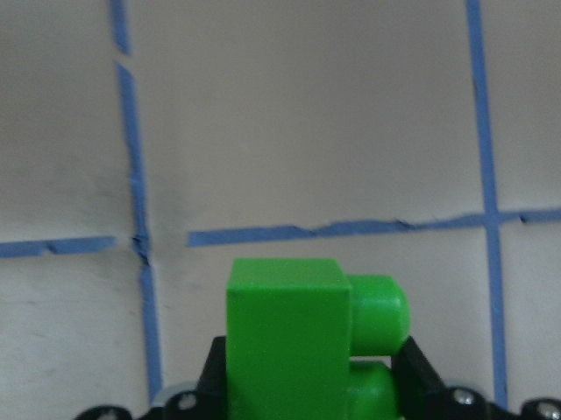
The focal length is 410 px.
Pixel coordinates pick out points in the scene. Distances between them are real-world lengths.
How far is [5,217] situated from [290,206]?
7.20 inches

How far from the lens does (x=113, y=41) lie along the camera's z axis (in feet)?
0.850

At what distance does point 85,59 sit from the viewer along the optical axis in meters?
0.258

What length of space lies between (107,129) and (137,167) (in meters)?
0.031

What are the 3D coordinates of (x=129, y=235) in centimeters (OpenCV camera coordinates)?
(-10.2, 1.9, 26.4)

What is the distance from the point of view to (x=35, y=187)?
0.259m

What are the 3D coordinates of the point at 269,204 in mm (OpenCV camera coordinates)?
(-11, -2, 270)

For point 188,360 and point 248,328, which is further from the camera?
point 188,360

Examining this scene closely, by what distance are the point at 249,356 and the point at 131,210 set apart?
0.565 feet

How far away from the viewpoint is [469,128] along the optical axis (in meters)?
0.278

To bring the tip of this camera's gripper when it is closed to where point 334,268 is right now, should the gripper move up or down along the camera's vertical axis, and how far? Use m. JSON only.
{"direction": "up", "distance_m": 0.039}

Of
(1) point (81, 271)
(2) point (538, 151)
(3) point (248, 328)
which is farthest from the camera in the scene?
(2) point (538, 151)

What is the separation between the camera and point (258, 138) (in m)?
0.268

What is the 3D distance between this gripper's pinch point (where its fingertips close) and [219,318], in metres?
0.124

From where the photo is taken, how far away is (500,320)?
11.21 inches

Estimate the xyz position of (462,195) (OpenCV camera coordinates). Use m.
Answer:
(0.122, -0.008, 0.279)

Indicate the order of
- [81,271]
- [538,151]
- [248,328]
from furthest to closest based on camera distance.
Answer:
[538,151]
[81,271]
[248,328]

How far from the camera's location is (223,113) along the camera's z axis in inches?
10.45

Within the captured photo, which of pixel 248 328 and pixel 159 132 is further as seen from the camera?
pixel 159 132

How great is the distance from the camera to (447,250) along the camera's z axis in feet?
0.918

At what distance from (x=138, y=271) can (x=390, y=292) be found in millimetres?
185

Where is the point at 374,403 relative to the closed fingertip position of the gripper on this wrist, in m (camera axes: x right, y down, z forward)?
(0.018, 0.004, -0.028)

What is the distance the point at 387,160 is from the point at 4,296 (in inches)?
10.45

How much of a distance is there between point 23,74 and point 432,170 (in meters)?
0.274

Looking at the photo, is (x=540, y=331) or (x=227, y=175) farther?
(x=540, y=331)

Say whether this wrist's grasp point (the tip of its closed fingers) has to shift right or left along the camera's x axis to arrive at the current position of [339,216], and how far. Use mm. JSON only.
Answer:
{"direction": "right", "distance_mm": 26}

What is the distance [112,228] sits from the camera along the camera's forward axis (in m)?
0.263
